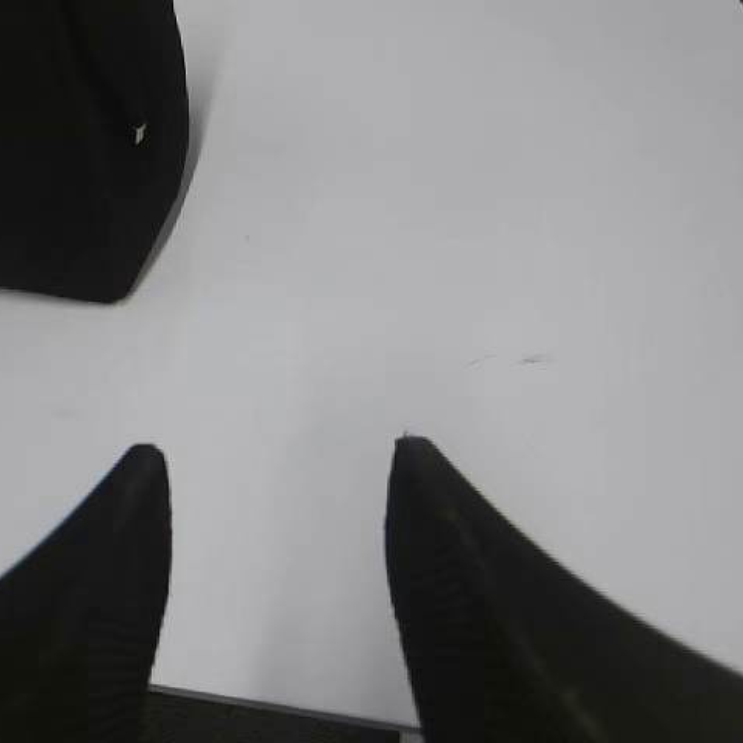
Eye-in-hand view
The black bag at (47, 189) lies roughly 0.286m from the fingertips.
